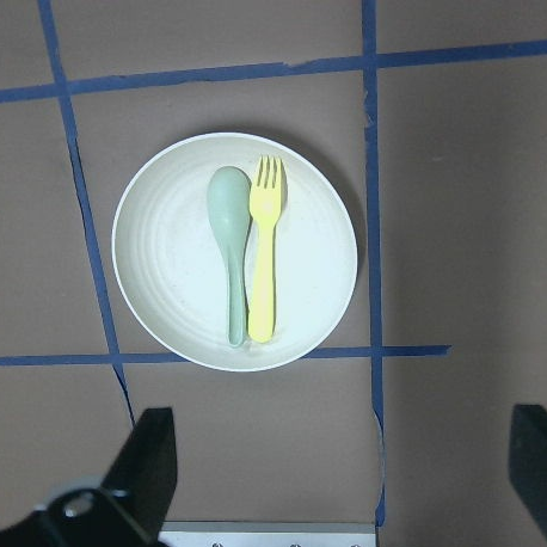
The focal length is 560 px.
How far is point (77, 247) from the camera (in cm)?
48.5
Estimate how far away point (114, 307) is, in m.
0.502
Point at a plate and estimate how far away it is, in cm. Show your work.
Pixel: (166, 264)
Opposite edges: (111, 252), (357, 252)
Size in the image = 357 - 111 = 246 px
True size: about 19.9 cm
Depth = focal length * true size / size in the image = 560 * 19.9 / 246 = 45.3 cm
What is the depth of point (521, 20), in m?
0.392
